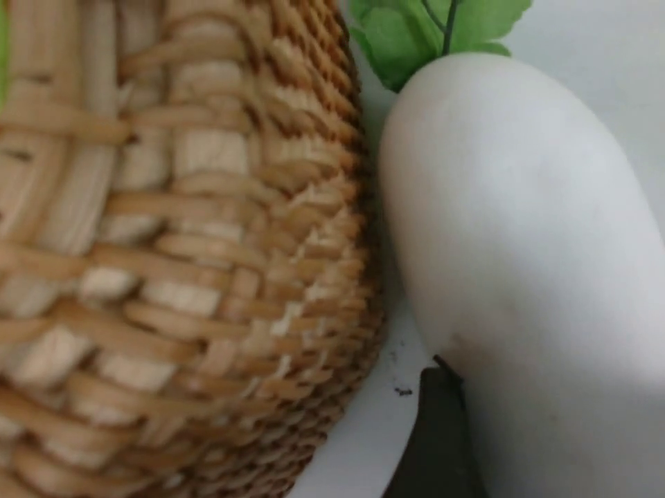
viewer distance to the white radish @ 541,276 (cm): 10.4
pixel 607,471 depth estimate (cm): 10.0
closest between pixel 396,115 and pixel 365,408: pixel 396,115
